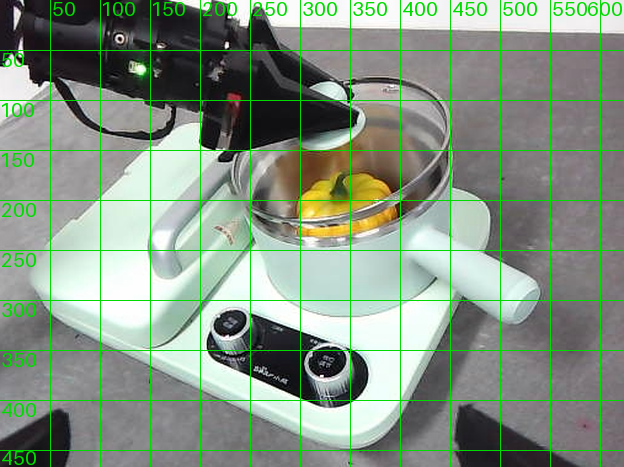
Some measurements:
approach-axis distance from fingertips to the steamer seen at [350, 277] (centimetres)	26.2
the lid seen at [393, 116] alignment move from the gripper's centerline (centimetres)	right: 10.0; up: 4.4
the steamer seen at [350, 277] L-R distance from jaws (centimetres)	right: 6.2
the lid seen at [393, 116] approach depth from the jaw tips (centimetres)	33.9
